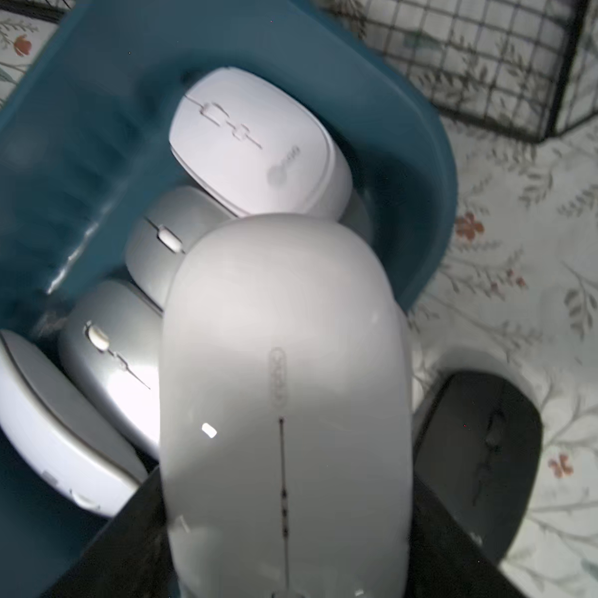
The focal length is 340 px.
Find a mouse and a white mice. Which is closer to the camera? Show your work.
Mouse: at (251, 144), depth ~ 15.9 cm
White mice: at (288, 451), depth ~ 7.1 cm
Compare the depths: 7.1 < 15.9
Closer to the camera: white mice
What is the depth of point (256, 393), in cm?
7.2
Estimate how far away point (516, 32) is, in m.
0.183
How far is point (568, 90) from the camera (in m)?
0.183
